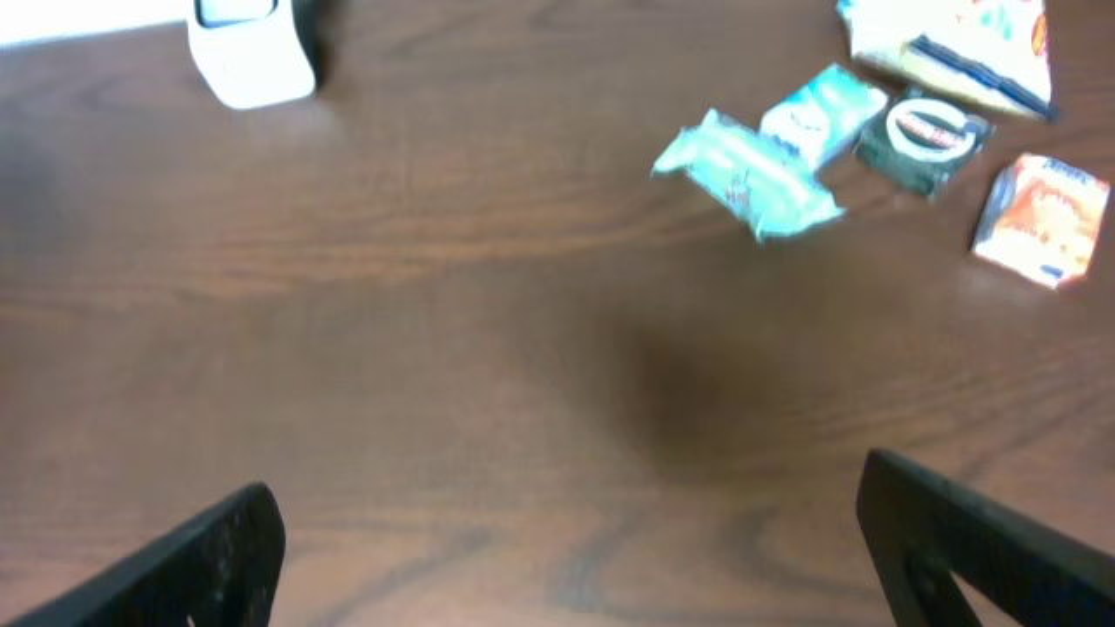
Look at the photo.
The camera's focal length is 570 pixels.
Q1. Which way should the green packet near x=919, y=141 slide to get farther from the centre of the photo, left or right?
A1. right

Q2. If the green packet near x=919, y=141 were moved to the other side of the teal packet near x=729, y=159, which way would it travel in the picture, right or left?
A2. left

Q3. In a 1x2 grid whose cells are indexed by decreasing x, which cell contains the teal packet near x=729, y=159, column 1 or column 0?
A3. column 0

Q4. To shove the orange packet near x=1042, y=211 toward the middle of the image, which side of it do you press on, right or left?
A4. right

